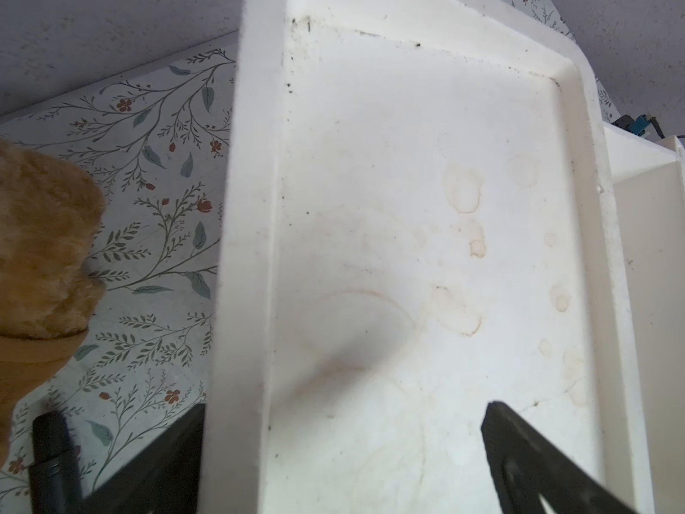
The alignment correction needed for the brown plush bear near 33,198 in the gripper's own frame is 23.1 centimeters to the left and 2.9 centimeters up.
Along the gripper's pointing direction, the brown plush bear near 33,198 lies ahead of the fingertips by 13.6 centimeters.
